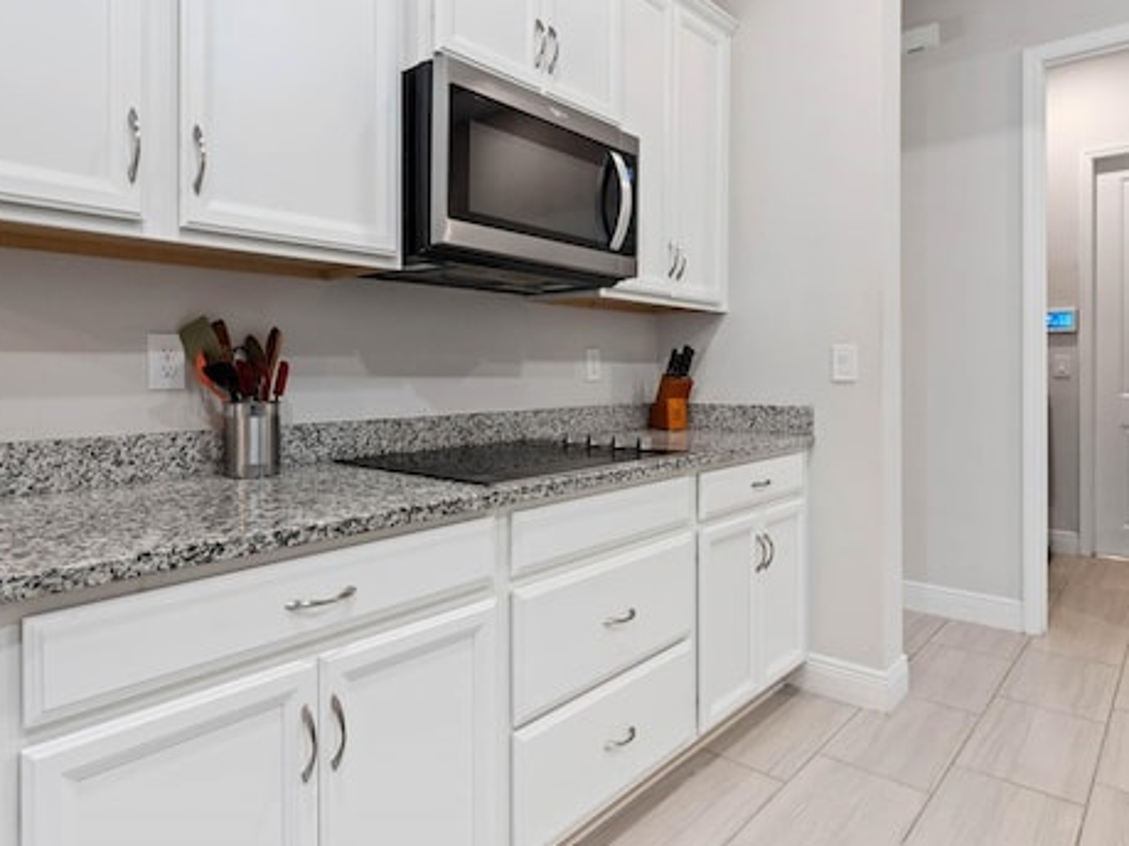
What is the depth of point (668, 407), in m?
2.645
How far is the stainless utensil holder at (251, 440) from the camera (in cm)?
150.1
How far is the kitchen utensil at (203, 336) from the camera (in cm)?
151.3
